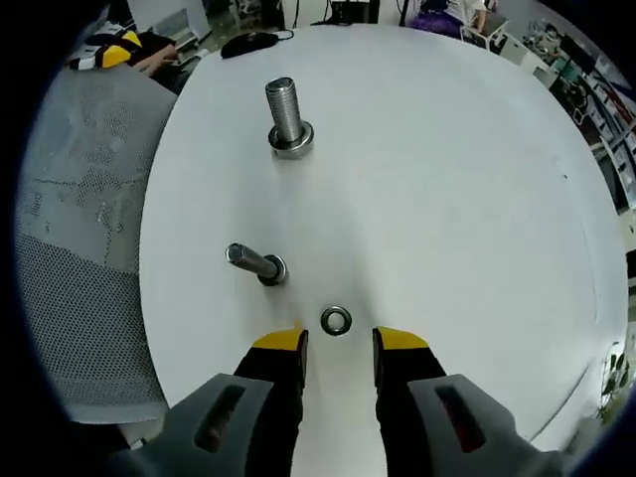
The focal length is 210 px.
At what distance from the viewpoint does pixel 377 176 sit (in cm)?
15.9

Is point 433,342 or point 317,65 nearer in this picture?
point 433,342

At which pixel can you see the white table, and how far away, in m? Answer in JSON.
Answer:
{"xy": [457, 199], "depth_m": 0.153}

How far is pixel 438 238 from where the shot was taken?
0.14 meters

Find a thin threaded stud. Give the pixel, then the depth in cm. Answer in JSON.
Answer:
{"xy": [255, 264], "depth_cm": 9.3}

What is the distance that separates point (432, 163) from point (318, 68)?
19.9 cm

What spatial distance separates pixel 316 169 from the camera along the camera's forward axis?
0.16 m

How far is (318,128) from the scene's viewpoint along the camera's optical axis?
0.573ft

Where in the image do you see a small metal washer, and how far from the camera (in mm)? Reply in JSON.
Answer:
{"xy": [336, 320], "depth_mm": 128}

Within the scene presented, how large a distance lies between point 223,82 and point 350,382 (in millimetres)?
380

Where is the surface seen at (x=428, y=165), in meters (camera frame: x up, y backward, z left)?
(0.063, -0.162, -0.085)

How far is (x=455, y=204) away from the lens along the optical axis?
0.498ft

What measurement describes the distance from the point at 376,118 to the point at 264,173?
0.388 ft

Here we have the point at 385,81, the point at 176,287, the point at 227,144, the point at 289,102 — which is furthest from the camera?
the point at 385,81

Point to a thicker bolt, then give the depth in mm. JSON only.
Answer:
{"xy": [287, 117], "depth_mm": 125}

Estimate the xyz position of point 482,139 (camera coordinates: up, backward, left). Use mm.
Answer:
(112, -176, -173)

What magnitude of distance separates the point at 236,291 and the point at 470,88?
40.1cm

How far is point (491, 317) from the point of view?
124mm

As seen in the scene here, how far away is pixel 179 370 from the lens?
0.11 meters

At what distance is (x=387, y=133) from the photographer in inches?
6.80

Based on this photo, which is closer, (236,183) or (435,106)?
(236,183)
